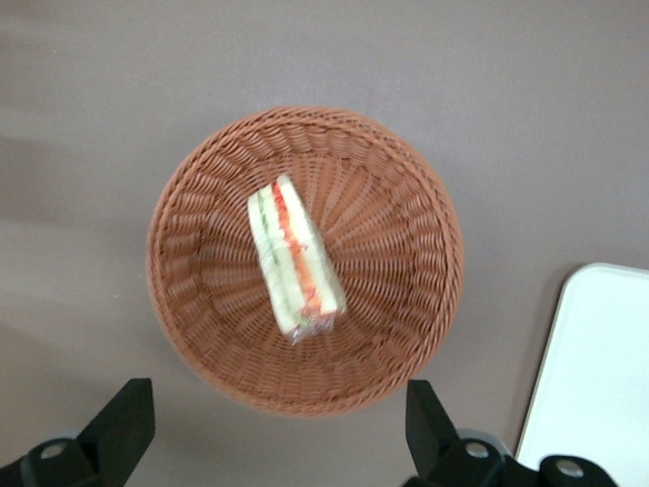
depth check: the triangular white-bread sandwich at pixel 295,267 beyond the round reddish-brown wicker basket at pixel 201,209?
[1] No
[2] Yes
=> [1] No
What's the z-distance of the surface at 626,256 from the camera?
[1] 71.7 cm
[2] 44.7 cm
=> [2] 44.7 cm
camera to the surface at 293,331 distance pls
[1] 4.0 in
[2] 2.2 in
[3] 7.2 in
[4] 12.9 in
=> [4] 12.9 in
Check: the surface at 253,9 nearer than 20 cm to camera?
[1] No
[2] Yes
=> [1] No
